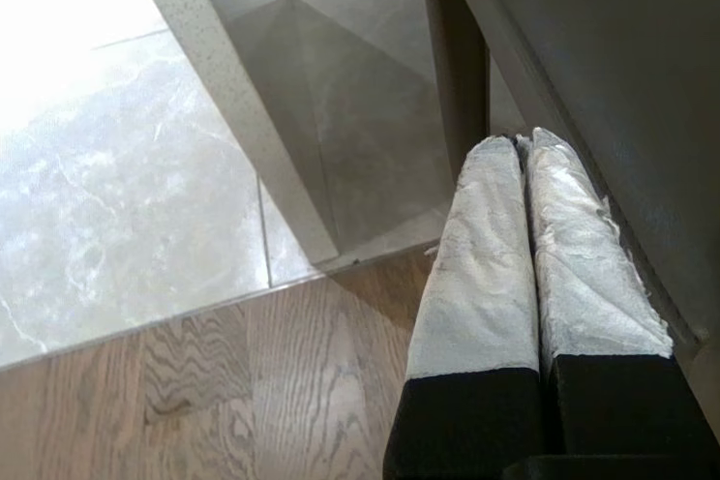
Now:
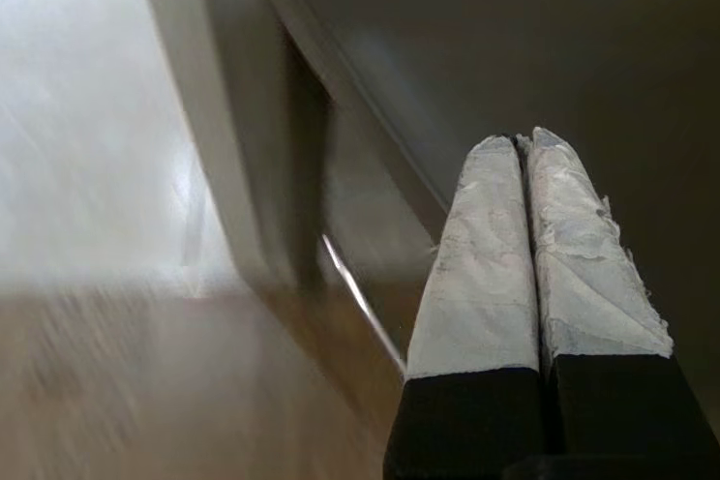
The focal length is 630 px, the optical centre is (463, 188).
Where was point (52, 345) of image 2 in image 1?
[157, 374]
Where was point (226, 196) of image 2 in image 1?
[275, 176]
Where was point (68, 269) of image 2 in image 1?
[156, 303]
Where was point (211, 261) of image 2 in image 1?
[286, 263]
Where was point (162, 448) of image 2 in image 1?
[278, 446]
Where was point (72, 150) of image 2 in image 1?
[138, 199]
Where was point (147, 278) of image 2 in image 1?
[230, 293]
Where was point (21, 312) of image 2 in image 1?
[123, 350]
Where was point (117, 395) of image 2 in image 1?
[225, 405]
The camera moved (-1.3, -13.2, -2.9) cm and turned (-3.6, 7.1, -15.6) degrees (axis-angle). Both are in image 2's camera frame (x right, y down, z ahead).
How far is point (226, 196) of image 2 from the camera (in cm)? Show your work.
In image 1: (275, 176)
Lens distortion: small
With the camera's turn undone = (275, 176) rotated by (3.6, -7.1, 15.6) degrees = (202, 72)
Disparity in y = 72 − 196 = -124 px
Pixels from centre = 72 − 188 = -116 px
Depth = (focal length × move down − pixels from centre × move ahead) / disparity = (630 × (-13.2) − (-116) × (-2.9)) / (-124) = (-8316 − 336.4) / (-124) = -8652.4 / (-124) = 69.8 cm
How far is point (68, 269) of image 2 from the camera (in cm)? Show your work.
In image 1: (156, 303)
Lens distortion: small
With the camera's turn undone = (156, 303) rotated by (3.6, -7.1, 15.6) degrees = (39, 167)
Disparity in y = 167 − 269 = -102 px
Pixels from centre = 167 − 188 = -21 px
Depth = (focal length × move down − pixels from centre × move ahead) / disparity = (630 × (-13.2) − (-21) × (-2.9)) / (-102) = (-8316 − 60.9) / (-102) = -8376.9 / (-102) = 82.1 cm
